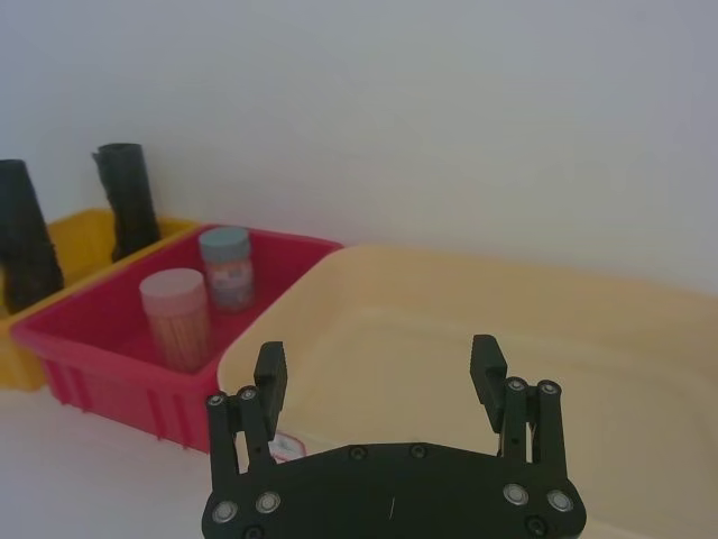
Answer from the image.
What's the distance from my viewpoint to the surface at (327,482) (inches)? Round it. 4 in.
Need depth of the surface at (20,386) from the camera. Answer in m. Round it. 0.36 m.
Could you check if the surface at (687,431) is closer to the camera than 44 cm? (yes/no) Yes.
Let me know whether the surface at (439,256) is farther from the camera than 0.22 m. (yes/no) Yes.
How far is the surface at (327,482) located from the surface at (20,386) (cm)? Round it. 37 cm.
